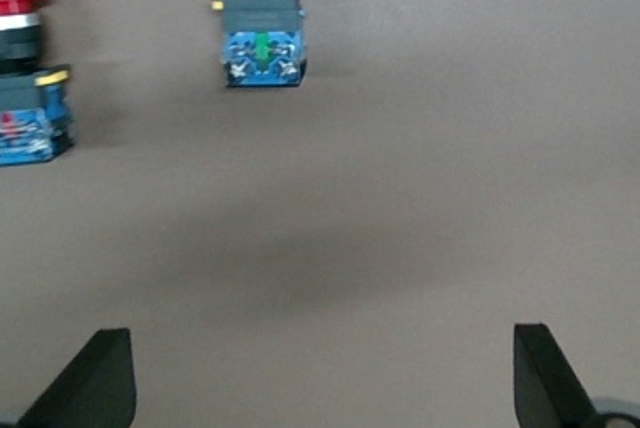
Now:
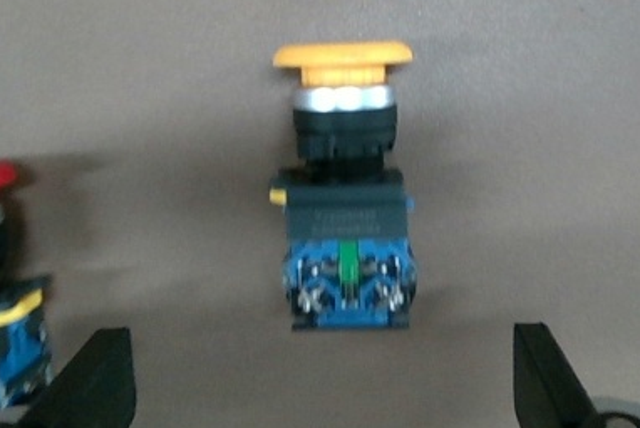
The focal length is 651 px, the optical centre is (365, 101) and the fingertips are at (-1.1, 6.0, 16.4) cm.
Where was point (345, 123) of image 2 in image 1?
out of view
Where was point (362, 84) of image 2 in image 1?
out of view
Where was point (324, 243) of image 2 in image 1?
[246, 34]
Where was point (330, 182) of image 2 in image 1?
out of view
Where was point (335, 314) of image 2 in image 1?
[253, 78]
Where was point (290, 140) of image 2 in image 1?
out of view
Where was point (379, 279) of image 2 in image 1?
[280, 57]
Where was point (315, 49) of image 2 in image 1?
out of view
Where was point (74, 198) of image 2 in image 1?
[85, 14]
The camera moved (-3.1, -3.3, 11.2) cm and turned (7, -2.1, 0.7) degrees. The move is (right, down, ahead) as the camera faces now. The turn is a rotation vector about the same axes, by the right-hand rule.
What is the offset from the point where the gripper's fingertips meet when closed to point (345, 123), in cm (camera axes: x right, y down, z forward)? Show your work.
In image 1: out of view, so can't triangulate
Depth by eye ≈ 18.4 cm
Right of the camera = (x - centre x) * depth / focal length = (345 - 365) * 18.4 / 651 = -0.6 cm
Down from the camera = (y - centre y) * depth / focal length = (123 - 101) * 18.4 / 651 = 0.6 cm
Offset = (right, down, depth) - fingertips = (-0.6, 0.6, 18.4) - (-1.1, 6.0, 16.4) = (0.5, -5.4, 2.0) cm
Would closing now pinch that exact spot? no
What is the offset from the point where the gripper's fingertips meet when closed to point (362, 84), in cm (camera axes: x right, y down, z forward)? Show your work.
In image 1: out of view, so can't triangulate
Depth by eye ≈ 18.7 cm
Right of the camera = (x - centre x) * depth / focal length = (362 - 365) * 18.7 / 651 = -0.1 cm
Down from the camera = (y - centre y) * depth / focal length = (84 - 101) * 18.7 / 651 = -0.5 cm
Offset = (right, down, depth) - fingertips = (-0.1, -0.5, 18.7) - (-1.1, 6.0, 16.4) = (1.0, -6.5, 2.3) cm
Would closing now pinch that exact spot? no
